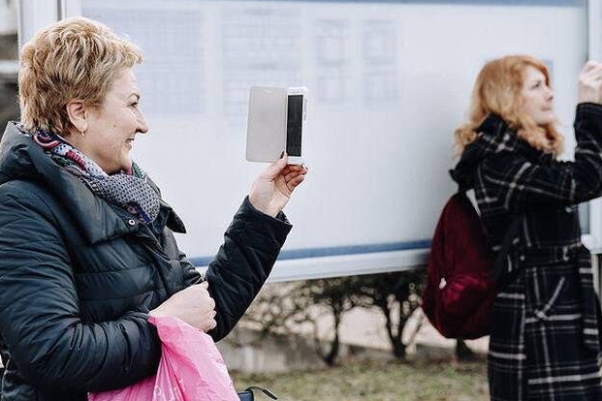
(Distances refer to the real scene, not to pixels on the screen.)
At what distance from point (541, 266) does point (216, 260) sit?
4.65 ft

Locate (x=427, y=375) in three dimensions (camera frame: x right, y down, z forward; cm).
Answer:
(81, 112, 798)

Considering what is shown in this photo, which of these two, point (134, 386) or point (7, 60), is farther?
point (7, 60)

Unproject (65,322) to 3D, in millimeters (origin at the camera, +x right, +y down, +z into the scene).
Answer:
(-429, 221, 2259)

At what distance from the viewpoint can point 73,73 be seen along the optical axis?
2.38m

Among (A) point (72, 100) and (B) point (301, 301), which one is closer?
(A) point (72, 100)

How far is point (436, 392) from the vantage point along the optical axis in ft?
24.4

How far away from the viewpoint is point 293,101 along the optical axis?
109 inches

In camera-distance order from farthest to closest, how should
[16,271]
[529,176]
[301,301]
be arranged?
[301,301] > [529,176] > [16,271]

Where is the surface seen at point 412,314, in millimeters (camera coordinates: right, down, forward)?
(742, 759, 8344)

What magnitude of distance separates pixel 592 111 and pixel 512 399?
2.96 ft

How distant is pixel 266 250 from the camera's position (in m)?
2.74

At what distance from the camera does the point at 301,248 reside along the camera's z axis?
12.2ft

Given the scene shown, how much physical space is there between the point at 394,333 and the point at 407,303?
940 mm

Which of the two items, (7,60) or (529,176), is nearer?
(529,176)

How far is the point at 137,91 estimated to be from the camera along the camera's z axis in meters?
2.48

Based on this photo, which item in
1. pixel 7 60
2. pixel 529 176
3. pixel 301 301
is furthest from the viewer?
pixel 7 60

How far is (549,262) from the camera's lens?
3.82 meters

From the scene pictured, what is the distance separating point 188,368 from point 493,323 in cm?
174

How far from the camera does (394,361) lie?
27.9 ft

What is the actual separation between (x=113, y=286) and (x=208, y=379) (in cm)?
27

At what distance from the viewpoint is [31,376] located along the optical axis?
7.51 feet

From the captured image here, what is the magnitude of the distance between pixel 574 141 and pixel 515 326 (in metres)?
0.84
